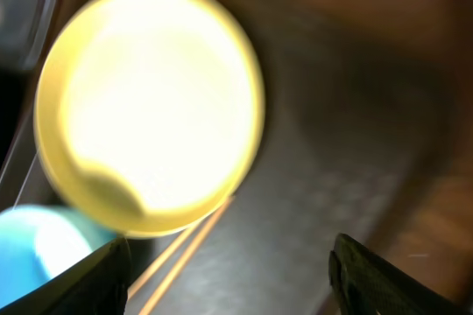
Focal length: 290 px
lateral move to align with the yellow plate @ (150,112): left 6.2 cm
tool tip to the light blue bowl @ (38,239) along axis: 12.8 cm
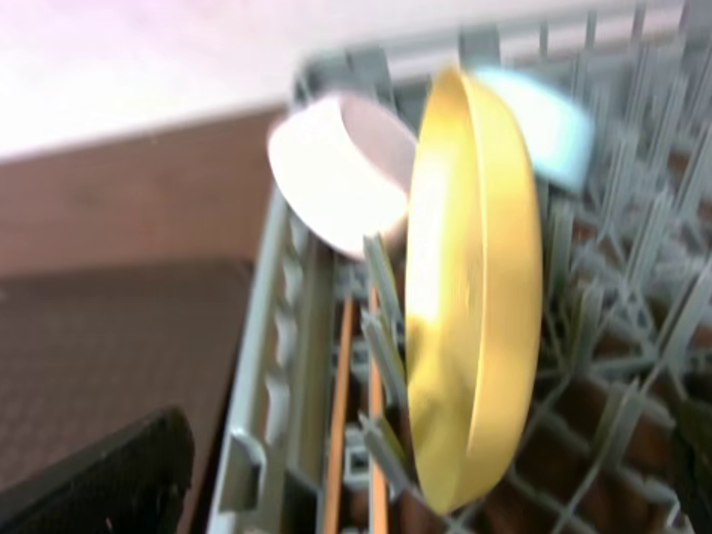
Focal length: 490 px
lateral move to align with the light blue bowl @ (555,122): right 7.9 cm
tool tip to the yellow plate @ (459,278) along axis: 16.8 cm
